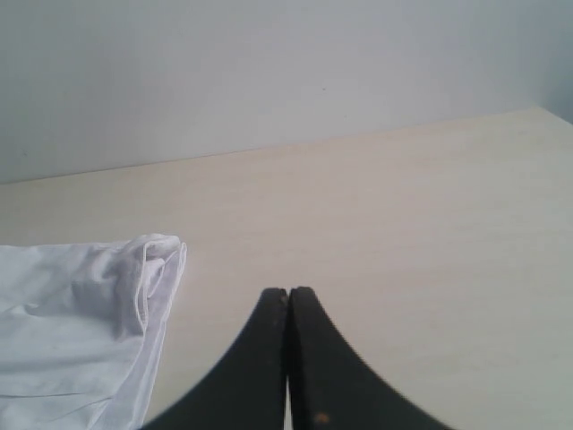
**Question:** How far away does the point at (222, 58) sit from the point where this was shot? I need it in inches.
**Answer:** 23.5 in.

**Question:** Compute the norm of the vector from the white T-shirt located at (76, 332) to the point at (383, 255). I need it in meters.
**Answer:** 0.276 m.

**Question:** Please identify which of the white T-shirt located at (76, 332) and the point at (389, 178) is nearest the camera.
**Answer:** The white T-shirt located at (76, 332).

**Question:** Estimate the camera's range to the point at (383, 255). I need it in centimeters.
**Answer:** 42.8 cm.

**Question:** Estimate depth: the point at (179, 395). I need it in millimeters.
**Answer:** 320 mm.

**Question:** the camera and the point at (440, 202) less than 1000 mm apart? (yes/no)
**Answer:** Yes.

